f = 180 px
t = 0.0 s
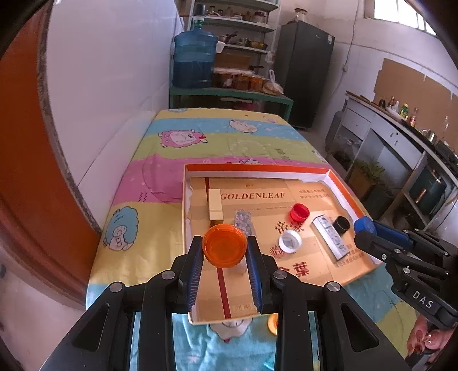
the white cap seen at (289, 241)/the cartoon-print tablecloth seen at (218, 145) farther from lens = The cartoon-print tablecloth
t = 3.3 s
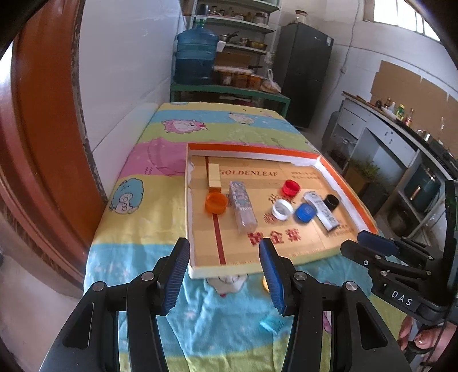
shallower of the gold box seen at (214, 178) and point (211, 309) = Point (211, 309)
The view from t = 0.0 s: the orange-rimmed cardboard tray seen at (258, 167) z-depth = 30.4 cm
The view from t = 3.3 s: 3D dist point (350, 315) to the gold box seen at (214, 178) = 23.8 cm
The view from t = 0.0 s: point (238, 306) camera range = 16.0 cm
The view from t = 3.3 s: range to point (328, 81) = 173.4 cm
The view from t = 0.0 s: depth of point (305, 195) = 30.8 cm
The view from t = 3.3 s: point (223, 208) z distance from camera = 23.3 cm
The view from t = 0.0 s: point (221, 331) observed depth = 13.9 cm
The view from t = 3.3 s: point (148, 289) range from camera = 6.6 cm
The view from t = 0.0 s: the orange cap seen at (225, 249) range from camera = 11.7 cm
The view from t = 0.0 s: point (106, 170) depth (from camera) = 23.2 cm
